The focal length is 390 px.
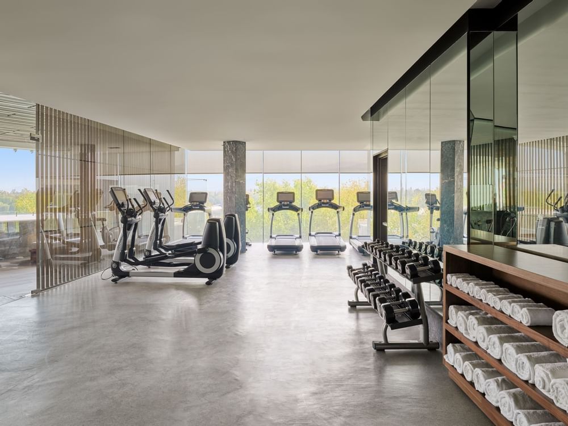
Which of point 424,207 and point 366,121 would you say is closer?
point 424,207

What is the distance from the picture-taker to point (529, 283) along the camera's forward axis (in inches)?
94.5

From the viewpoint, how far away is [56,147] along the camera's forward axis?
5824mm

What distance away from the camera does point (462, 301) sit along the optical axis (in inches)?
108

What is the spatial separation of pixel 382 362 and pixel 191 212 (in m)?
10.3

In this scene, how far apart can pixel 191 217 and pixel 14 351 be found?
30.5ft

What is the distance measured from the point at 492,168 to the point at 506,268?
1.21 meters

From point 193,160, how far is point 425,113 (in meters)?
8.90

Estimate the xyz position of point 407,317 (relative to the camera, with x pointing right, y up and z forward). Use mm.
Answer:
(1078, -910, 3428)

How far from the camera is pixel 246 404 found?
2502 millimetres

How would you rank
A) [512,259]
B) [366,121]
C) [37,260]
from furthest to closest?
[366,121] → [37,260] → [512,259]

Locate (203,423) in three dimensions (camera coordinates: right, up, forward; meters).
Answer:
(-0.47, -1.22, 2.28)

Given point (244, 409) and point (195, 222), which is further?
point (195, 222)

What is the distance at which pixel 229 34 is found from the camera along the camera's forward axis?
303cm

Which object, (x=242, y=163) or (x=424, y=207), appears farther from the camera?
(x=242, y=163)

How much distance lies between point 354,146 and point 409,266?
7160 mm

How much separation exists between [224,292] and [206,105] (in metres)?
2.62

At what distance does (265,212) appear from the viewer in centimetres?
1628

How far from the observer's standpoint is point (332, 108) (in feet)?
18.3

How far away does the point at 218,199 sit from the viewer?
13.4 m

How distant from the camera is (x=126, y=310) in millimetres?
4645

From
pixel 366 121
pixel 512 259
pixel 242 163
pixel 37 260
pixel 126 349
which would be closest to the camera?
pixel 512 259

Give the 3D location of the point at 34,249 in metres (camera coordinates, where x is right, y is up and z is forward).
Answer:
(-5.27, -0.76, 8.29)
